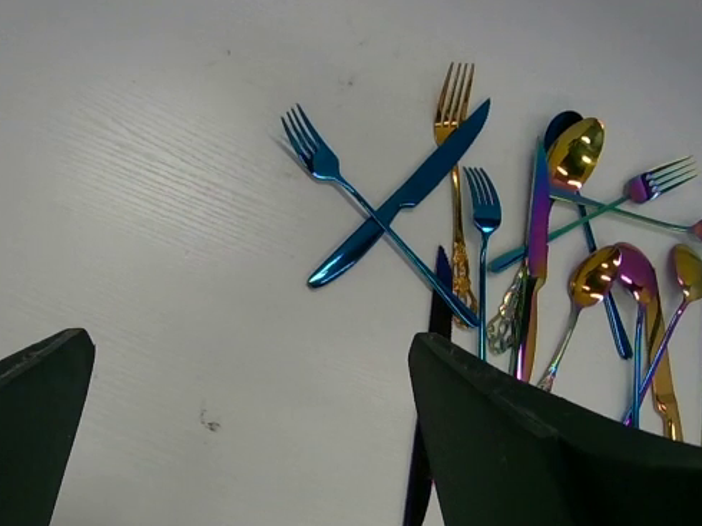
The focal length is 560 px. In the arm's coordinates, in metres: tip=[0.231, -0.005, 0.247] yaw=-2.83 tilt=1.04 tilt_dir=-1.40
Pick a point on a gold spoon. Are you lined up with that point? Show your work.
Gold spoon: pixel (593, 277)
Spot straight below the gripper: (186, 350)
Error right in the image ~ 0.314 m
Error up in the image ~ 0.056 m
Image right, in the arm's axes = (cos(yaw), sin(yaw)) = (cos(-2.83), sin(-2.83)) = (-0.952, -0.307)
Image up, in the arm's axes = (-sin(yaw), cos(yaw)) = (0.307, -0.952)
Move = error right * image right + error up * image up = 0.314 * (-0.952, -0.307) + 0.056 * (0.307, -0.952) = (-0.282, -0.150) m
Target = tip + move = (0.231, -0.005) + (-0.282, -0.150) = (-0.051, -0.155) m
Length of the move = sqrt((-0.282)**2 + (-0.150)**2) = 0.319 m
Lined up (within 0.02 m)? 0.319 >= 0.02, so no
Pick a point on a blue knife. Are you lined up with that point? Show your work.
Blue knife: pixel (434, 169)
Spot straight below the gripper: (186, 350)
Error right in the image ~ 0.186 m
Error up in the image ~ 0.138 m
Image right, in the arm's axes = (cos(yaw), sin(yaw)) = (cos(-2.83), sin(-2.83)) = (-0.952, -0.307)
Image up, in the arm's axes = (-sin(yaw), cos(yaw)) = (0.307, -0.952)
Move = error right * image right + error up * image up = 0.186 * (-0.952, -0.307) + 0.138 * (0.307, -0.952) = (-0.135, -0.188) m
Target = tip + move = (0.231, -0.005) + (-0.135, -0.188) = (0.096, -0.193) m
Length of the move = sqrt((-0.135)**2 + (-0.188)**2) = 0.231 m
Lined up (within 0.02 m)? 0.231 >= 0.02, so no
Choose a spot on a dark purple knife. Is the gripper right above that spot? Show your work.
Dark purple knife: pixel (440, 313)
Spot straight below the gripper: (186, 350)
Error right in the image ~ 0.189 m
Error up in the image ~ 0.028 m
Image right, in the arm's axes = (cos(yaw), sin(yaw)) = (cos(-2.83), sin(-2.83)) = (-0.952, -0.307)
Image up, in the arm's axes = (-sin(yaw), cos(yaw)) = (0.307, -0.952)
Move = error right * image right + error up * image up = 0.189 * (-0.952, -0.307) + 0.028 * (0.307, -0.952) = (-0.171, -0.085) m
Target = tip + move = (0.231, -0.005) + (-0.171, -0.085) = (0.060, -0.090) m
Length of the move = sqrt((-0.171)**2 + (-0.085)**2) = 0.191 m
Lined up (within 0.02 m)? 0.191 >= 0.02, so no
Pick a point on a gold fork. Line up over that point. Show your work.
Gold fork: pixel (453, 101)
Spot straight below the gripper: (186, 350)
Error right in the image ~ 0.206 m
Error up in the image ~ 0.197 m
Image right, in the arm's axes = (cos(yaw), sin(yaw)) = (cos(-2.83), sin(-2.83)) = (-0.952, -0.307)
Image up, in the arm's axes = (-sin(yaw), cos(yaw)) = (0.307, -0.952)
Move = error right * image right + error up * image up = 0.206 * (-0.952, -0.307) + 0.197 * (0.307, -0.952) = (-0.136, -0.251) m
Target = tip + move = (0.231, -0.005) + (-0.136, -0.251) = (0.095, -0.256) m
Length of the move = sqrt((-0.136)**2 + (-0.251)**2) = 0.285 m
Lined up before moving (within 0.02 m)? 0.285 >= 0.02, so no
